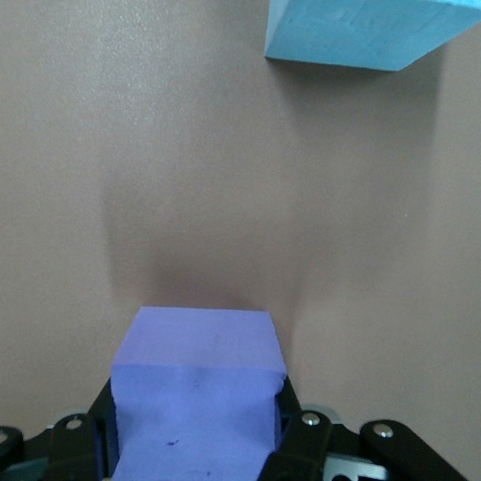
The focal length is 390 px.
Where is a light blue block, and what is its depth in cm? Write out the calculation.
Location: (371, 34)
Edge pixels: (267, 35), (456, 35)
Size in pixels = 456 - 267 = 189 px
Actual size: about 6.4 cm
Distance = focal length * actual size / size in pixels = 390 * 6.4 / 189 = 13.2 cm
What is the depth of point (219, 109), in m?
0.168
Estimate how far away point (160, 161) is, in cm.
17.1
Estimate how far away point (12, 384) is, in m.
0.185
